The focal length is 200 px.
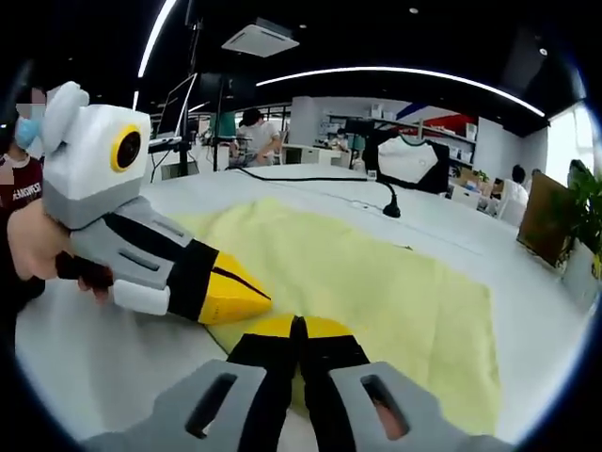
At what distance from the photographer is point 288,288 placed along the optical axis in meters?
0.150

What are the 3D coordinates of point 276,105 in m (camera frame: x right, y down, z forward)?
(-0.770, -4.055, 5.854)

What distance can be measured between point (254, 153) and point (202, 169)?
64.4 centimetres

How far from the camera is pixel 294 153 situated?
3702mm

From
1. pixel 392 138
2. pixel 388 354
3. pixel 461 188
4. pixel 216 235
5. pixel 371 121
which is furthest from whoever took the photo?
pixel 371 121

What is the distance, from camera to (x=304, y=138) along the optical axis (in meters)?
5.980

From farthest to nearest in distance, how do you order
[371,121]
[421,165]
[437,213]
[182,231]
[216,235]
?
[371,121]
[421,165]
[437,213]
[216,235]
[182,231]

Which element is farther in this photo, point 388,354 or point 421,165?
point 421,165

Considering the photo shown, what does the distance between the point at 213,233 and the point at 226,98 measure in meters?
1.930

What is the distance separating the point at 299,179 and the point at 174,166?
1736 mm

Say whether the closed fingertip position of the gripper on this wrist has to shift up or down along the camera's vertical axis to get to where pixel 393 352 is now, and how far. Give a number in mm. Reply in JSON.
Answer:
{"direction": "down", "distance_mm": 24}

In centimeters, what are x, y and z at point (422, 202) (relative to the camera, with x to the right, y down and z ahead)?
(37.6, -6.8, 51.5)

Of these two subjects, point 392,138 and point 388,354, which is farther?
point 392,138

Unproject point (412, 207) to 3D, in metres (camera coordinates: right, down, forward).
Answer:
(0.288, -0.045, 0.443)

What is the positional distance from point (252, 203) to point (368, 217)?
0.199 metres

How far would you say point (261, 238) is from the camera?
0.704 ft

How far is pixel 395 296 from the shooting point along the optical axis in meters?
0.143

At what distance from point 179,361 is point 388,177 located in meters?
0.958

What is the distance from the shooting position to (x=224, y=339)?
3.99 inches

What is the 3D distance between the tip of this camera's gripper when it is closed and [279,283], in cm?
3.8

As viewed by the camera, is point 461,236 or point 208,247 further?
point 461,236

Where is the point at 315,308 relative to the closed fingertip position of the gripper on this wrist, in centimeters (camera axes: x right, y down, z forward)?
(0.1, 0.4, 0.4)

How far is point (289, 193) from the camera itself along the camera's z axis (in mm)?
417

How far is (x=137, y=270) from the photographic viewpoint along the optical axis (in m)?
0.074

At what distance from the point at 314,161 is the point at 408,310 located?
3.420 metres

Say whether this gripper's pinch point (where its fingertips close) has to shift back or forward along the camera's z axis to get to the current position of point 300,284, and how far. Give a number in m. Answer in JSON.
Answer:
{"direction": "forward", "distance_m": 0.027}

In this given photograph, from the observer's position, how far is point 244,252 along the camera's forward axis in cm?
18.6
